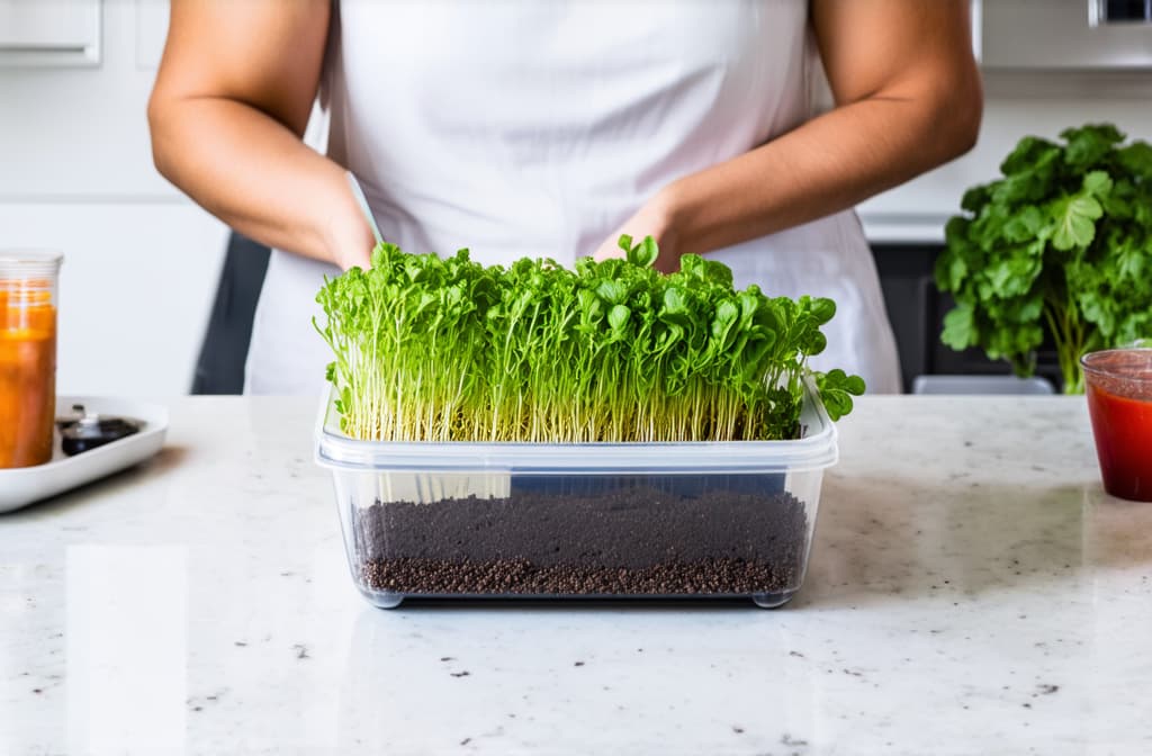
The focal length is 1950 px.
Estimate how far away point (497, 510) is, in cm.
99.9
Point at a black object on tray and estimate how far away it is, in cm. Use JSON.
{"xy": [92, 430], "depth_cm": 130.1}
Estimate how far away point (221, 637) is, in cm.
99.5
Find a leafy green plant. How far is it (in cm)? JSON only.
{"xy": [568, 351], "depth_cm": 101.0}
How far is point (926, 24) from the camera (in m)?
1.558
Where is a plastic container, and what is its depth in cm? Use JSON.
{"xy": [578, 516], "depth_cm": 100.0}
